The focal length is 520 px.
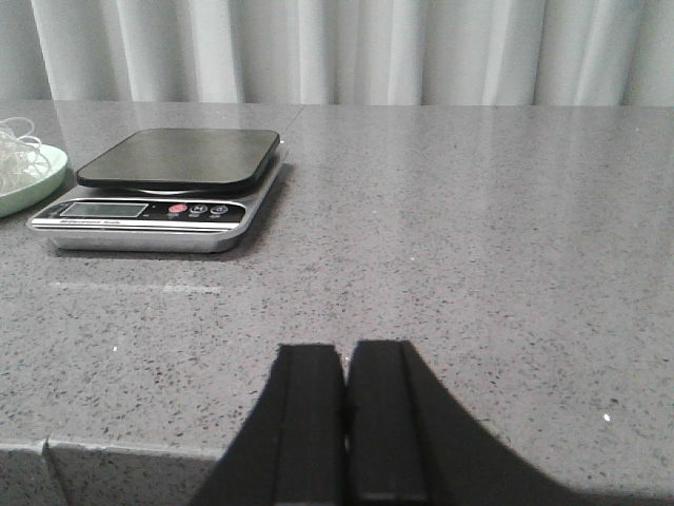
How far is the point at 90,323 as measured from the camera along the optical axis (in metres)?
0.281

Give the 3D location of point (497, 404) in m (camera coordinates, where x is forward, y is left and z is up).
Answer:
(0.224, -0.070, -0.070)

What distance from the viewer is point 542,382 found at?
0.774ft

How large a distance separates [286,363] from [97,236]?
10.92 inches

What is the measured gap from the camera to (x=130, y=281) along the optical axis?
31.7 cm

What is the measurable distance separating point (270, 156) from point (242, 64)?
38.8 centimetres

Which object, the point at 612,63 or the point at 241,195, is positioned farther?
the point at 612,63

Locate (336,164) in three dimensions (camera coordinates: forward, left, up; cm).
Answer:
(51.7, -0.3, 7.6)

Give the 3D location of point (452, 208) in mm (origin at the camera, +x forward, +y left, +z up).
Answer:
(416, -95, 26)

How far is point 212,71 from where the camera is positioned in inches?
30.51

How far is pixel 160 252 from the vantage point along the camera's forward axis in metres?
0.351

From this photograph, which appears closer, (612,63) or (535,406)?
(535,406)

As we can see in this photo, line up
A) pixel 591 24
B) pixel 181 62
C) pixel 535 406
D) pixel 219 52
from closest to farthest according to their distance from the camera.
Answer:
1. pixel 535 406
2. pixel 591 24
3. pixel 219 52
4. pixel 181 62

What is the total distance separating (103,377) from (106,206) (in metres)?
0.163

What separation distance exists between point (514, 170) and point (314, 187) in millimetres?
194

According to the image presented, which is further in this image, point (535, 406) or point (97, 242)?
point (97, 242)

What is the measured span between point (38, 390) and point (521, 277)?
0.867ft

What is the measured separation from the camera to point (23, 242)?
36.8 cm

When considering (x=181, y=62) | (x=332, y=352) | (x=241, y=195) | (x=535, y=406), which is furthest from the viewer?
(x=181, y=62)

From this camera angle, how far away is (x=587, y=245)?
0.355 metres

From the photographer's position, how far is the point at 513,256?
1.118 ft

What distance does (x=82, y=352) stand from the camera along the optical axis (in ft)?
0.847

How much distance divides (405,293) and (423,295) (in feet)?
0.034
